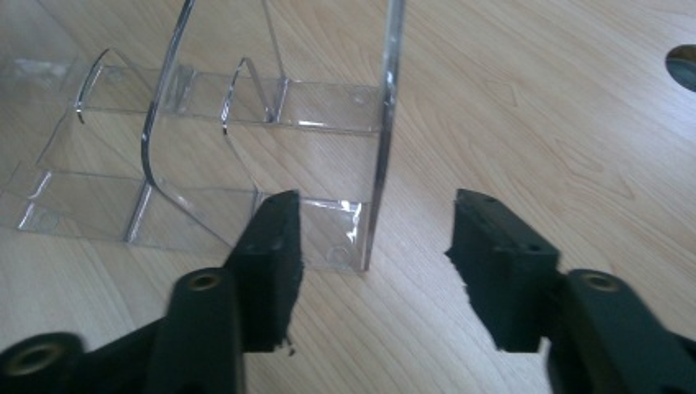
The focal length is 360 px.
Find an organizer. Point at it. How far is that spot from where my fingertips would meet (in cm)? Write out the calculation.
Where the fingertips would meet: pixel (375, 217), depth ≈ 11.2 cm
Organizer: pixel (184, 138), depth ≈ 26.4 cm
Forward = object depth - fingertip depth = 26.4 - 11.2 = 15.2 cm
Right of the fingertips ≈ -12.9 cm
Down from the fingertips ≈ -4.9 cm
Straight-line distance = √(forward² + right² + down²) = √(15.2² + (-12.9)² + (-4.9)²) = 20.5 cm
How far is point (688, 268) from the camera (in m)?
0.220
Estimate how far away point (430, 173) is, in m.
0.248
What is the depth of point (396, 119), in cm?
26.5
